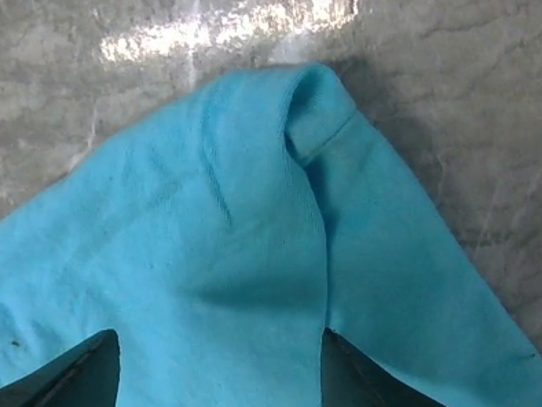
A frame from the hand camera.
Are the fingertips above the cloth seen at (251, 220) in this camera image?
No.
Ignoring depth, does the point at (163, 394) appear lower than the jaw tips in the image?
Yes.
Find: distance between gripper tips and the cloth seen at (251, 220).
About 1.4 inches.
